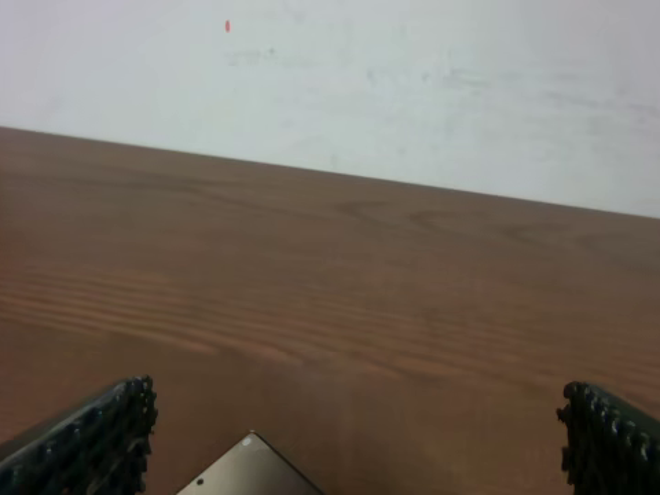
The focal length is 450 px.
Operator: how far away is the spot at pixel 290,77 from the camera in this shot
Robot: Somewhere near 56.1cm.
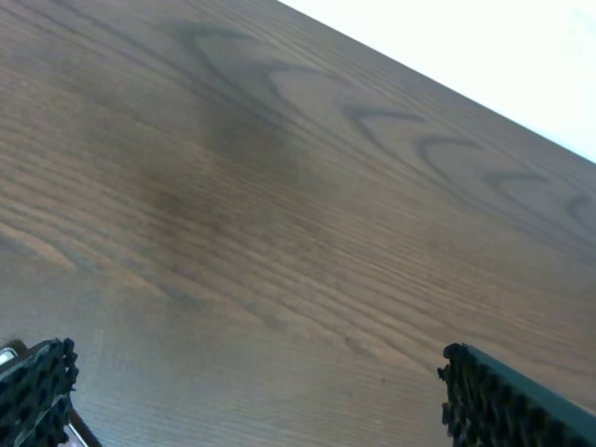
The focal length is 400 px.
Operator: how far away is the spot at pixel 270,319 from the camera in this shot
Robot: Somewhere near 35.7cm.
